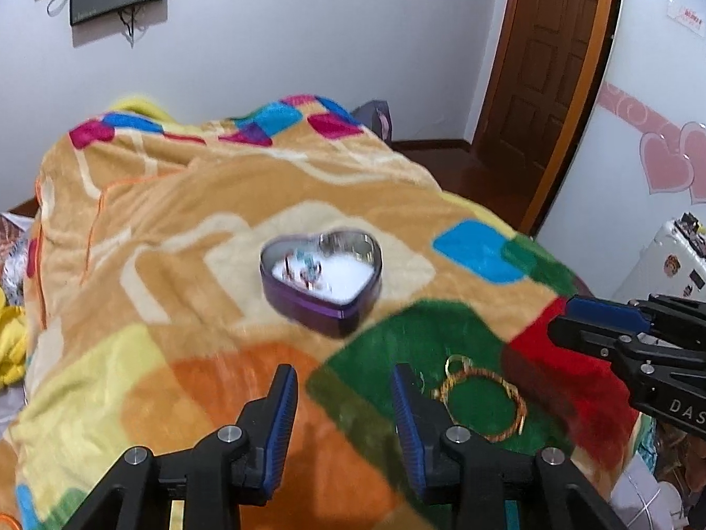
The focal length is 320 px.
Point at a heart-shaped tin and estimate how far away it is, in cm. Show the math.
Position in the image: (322, 282)
Opposite edges: (263, 291), (380, 278)
Size in the image = √((380 − 263)² + (291 − 278)²) = 118 px
True size ≈ 9.1 cm
Depth = focal length × true size ÷ size in the image = 320 × 9.1 ÷ 118 = 24.7 cm
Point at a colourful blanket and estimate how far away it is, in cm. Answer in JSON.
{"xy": [156, 331], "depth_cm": 18.5}
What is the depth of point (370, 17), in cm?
113.3
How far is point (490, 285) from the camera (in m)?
0.28
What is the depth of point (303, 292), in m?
0.22
